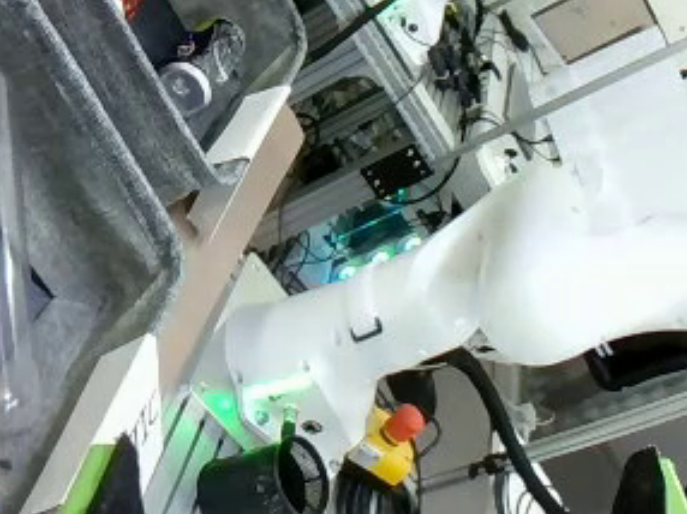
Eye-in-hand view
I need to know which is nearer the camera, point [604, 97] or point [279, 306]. point [279, 306]
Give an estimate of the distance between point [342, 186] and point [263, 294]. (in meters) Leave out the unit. 1.14
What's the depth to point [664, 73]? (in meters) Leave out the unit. 1.96
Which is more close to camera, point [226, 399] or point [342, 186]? point [226, 399]
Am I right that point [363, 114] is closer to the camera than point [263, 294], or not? no
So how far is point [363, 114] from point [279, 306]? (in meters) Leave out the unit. 1.29
